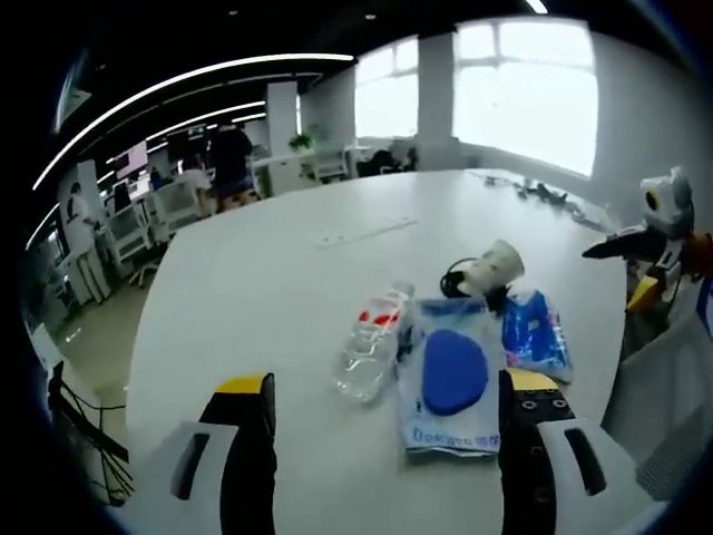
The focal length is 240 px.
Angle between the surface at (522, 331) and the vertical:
81°
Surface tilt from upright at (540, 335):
51°
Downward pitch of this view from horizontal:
33°
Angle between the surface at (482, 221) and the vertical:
90°
